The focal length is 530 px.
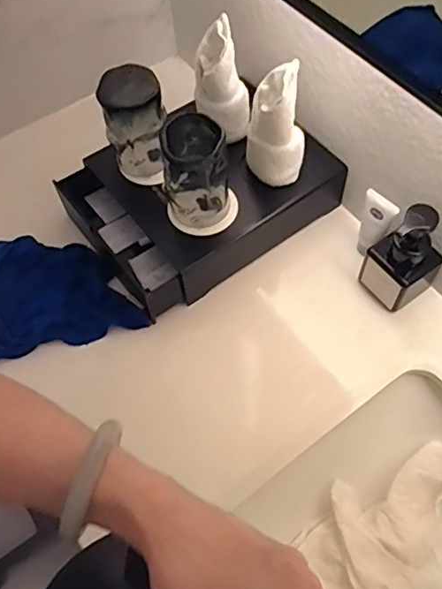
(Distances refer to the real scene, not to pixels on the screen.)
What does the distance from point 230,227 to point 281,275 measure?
9.9 centimetres

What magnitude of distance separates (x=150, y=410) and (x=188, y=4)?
24.98 inches

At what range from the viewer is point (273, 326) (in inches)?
25.77

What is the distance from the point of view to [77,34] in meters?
0.777

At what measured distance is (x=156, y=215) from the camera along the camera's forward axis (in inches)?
26.92

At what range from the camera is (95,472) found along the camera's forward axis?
0.916 ft

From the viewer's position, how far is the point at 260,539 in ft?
0.911

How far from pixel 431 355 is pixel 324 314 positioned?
0.135m

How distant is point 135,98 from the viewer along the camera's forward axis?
0.601m

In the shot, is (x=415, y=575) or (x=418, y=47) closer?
(x=415, y=575)

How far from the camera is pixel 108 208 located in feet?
2.369

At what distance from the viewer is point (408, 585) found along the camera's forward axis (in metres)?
0.600

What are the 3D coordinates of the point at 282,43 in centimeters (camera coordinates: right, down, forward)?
(7.4, -30.1, 64.4)

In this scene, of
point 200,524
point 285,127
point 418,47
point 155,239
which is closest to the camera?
point 200,524

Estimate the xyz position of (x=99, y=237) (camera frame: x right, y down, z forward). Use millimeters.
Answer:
(-157, -74, 698)

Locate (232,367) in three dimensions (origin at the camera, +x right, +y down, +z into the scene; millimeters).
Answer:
(14, 89, 639)

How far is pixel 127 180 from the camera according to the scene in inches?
26.64

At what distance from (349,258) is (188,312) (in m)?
0.222

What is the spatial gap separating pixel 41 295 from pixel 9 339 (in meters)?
0.064

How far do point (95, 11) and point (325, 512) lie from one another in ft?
2.423

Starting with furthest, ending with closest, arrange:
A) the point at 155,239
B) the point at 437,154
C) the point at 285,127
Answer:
the point at 155,239
the point at 285,127
the point at 437,154

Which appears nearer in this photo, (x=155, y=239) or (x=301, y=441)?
(x=301, y=441)

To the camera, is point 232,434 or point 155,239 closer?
point 232,434
